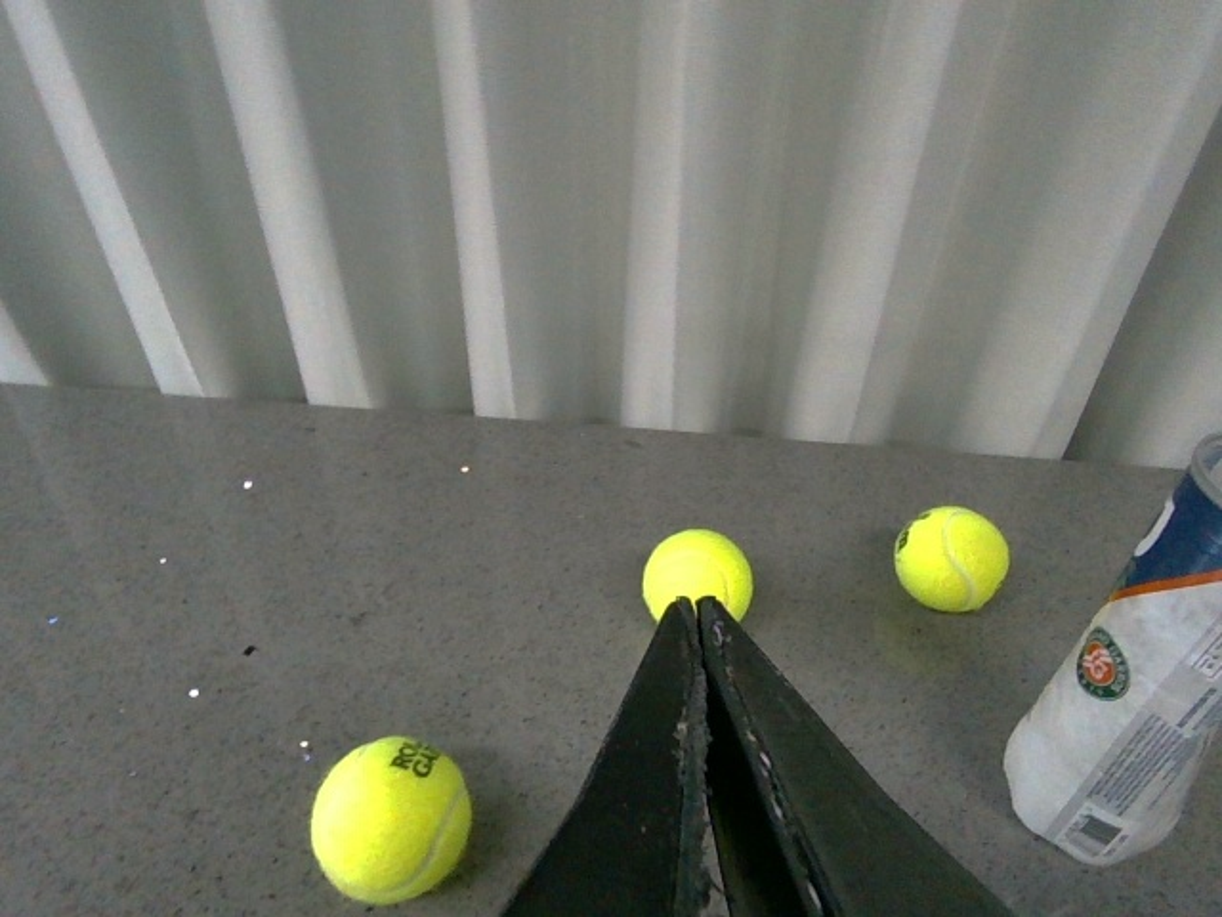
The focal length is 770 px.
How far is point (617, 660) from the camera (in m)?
0.458
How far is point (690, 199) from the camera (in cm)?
55.8
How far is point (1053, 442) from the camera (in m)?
0.653
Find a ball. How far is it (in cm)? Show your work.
Location: (392, 807)
Edges: (312, 846), (466, 794)
Size in pixels = √((466 − 312)² + (846 − 794)²) = 163 px
Physical size ≈ 6.4 cm
Distance = focal length × physical size / size in pixels = 770 × 6.4 / 163 = 30.2 cm
